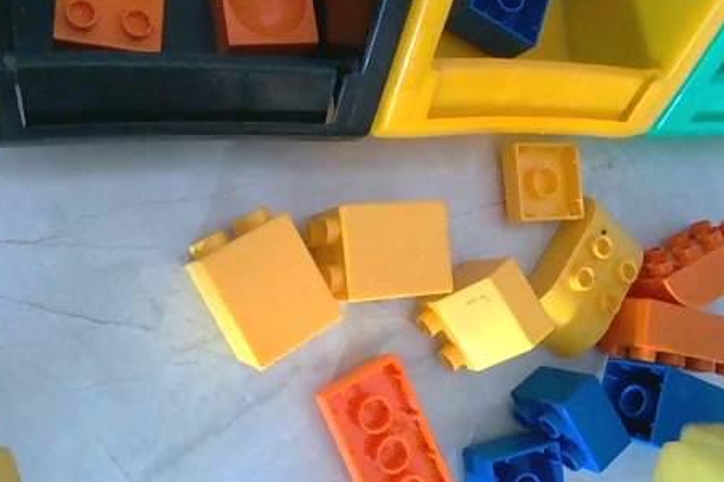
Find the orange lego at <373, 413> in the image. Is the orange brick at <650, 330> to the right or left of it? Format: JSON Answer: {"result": "right"}
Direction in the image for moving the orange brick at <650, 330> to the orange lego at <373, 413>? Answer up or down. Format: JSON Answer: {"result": "down"}
